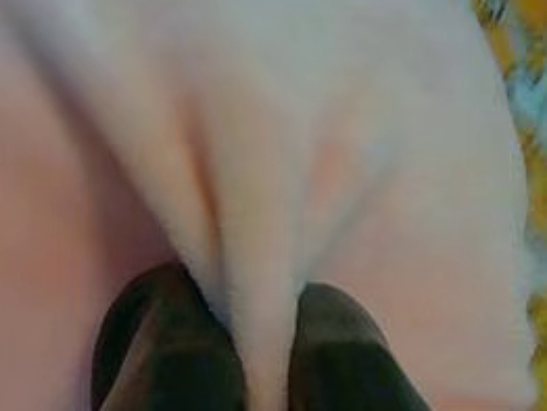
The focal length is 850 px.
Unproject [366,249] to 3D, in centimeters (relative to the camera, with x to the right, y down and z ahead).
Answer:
(1.2, 0.6, 11.2)

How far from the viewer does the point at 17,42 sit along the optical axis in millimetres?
113

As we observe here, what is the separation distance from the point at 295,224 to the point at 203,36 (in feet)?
0.109

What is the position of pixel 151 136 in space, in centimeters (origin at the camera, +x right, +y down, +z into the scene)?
(-1.4, -0.8, 9.7)

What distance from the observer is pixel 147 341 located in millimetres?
78

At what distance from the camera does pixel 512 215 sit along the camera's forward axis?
0.155 m

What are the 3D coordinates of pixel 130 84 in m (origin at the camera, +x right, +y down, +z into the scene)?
(-0.018, -0.015, 0.104)

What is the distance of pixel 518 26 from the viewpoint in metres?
0.989

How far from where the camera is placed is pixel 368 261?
11.2 cm

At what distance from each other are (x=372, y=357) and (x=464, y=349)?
56 millimetres

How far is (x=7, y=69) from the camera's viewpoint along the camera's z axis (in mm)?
112

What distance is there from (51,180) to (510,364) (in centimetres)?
7.9

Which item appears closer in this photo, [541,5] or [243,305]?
[243,305]

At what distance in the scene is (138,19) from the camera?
0.113m

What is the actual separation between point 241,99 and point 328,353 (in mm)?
36

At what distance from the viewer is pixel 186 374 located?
0.073 metres

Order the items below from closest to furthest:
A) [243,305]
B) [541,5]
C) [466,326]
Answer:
[243,305], [466,326], [541,5]

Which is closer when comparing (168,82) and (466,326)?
(168,82)

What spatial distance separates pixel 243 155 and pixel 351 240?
0.022 metres

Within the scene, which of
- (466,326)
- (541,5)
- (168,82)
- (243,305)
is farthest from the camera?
(541,5)

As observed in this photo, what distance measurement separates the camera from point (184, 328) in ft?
0.258

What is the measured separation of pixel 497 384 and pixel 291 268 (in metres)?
0.063

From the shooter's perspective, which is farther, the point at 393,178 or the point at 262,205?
the point at 393,178
